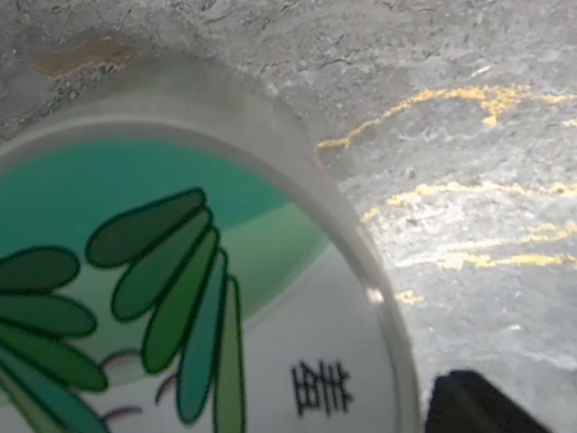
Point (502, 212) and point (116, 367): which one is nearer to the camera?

Point (116, 367).

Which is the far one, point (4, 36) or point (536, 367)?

Point (536, 367).

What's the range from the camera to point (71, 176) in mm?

84 mm.

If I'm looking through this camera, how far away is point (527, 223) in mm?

184 mm.

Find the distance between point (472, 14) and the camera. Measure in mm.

166 mm.

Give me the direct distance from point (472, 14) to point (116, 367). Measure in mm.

126 mm.

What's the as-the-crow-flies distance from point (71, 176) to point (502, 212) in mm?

131 mm.

